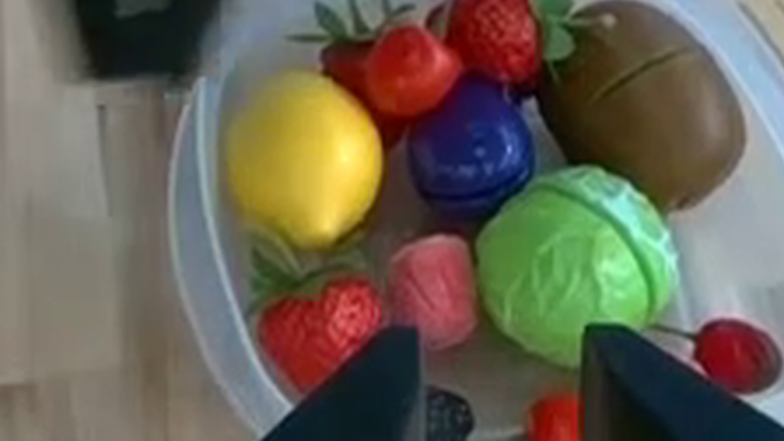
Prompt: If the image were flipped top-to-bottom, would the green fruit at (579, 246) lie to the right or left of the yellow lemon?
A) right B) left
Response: A

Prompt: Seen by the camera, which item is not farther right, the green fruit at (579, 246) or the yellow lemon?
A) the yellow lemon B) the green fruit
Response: A

